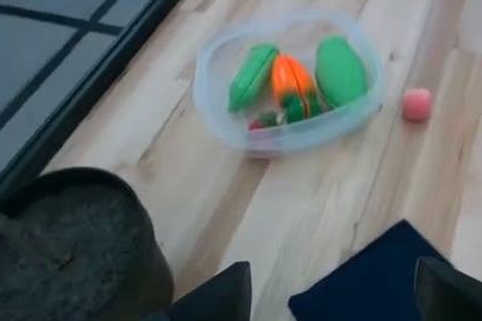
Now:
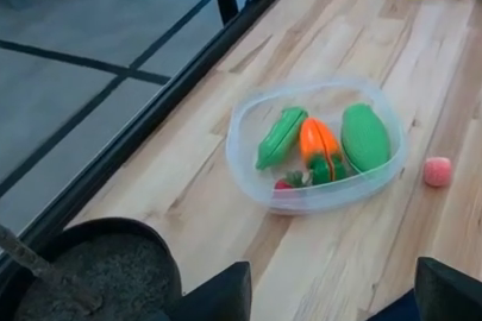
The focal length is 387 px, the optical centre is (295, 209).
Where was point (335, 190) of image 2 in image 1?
[311, 129]
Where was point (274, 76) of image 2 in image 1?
[242, 13]
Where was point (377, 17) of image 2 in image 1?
out of view
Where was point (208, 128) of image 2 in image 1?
[174, 74]
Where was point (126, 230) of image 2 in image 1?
[93, 180]
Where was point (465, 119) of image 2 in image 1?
[445, 49]
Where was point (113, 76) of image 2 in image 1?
[74, 30]
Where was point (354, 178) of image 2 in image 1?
[330, 115]
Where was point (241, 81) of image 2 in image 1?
[206, 20]
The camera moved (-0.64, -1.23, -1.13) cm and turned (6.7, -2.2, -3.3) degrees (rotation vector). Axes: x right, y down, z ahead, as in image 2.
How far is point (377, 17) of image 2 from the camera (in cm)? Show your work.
Same point in image 1: out of view, so can't triangulate
Depth by eye ≈ 59.4 cm
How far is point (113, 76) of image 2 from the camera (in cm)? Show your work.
Same point in image 1: (74, 30)
Lens distortion: small
Without the rotation = (74, 30) rotated by (-6.7, 2.2, 3.3) degrees = (111, 74)
Disparity in x = 111 - 113 = -2 px, too small to triangulate
Depth by eye ≈ 222.5 cm
